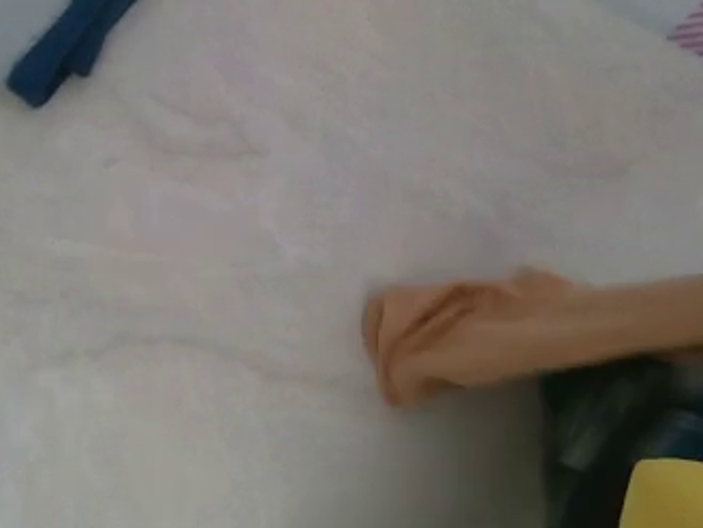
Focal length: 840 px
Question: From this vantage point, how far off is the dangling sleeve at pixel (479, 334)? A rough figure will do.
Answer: 372 millimeters

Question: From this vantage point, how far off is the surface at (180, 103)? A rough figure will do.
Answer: 450 millimeters

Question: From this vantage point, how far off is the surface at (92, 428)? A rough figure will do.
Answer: 373 millimeters

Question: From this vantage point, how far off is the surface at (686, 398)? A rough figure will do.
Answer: 346 millimeters

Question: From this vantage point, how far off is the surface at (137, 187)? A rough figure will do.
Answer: 423 millimeters

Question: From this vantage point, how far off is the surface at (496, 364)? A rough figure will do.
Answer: 361 millimeters

